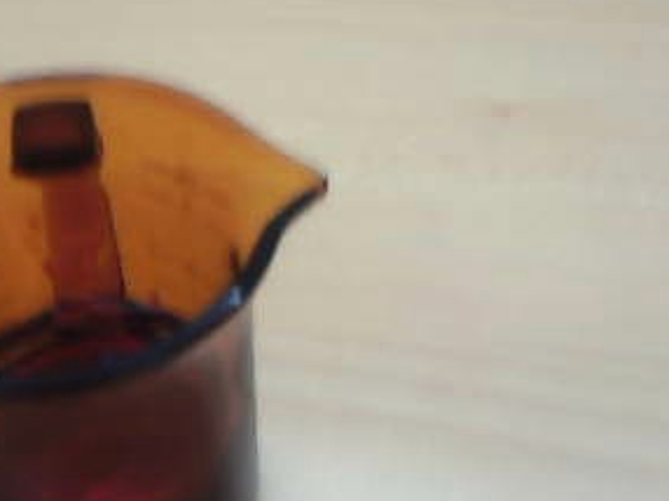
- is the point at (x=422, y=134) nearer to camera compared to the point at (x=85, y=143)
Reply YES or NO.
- NO
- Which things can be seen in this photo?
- An amber see-through container with a pointed spout is on a pale, wood-like surface.
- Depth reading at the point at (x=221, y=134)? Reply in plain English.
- The camera is 14.6 centimetres from the point at (x=221, y=134).
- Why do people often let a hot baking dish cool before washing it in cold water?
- A sudden change in temperature can crack or warp the dish.
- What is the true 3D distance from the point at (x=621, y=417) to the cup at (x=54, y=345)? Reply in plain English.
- It's about 9.7 centimetres.
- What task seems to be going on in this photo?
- The gripper may be approaching something on the surface to handle it, though no clear action is visible.
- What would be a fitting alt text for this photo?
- Blurry close-up of a translucent amber vessel with a pouring lip, partly cut off at the left.
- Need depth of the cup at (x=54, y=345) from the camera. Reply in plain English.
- It's roughly 17.5 centimetres from the lens.
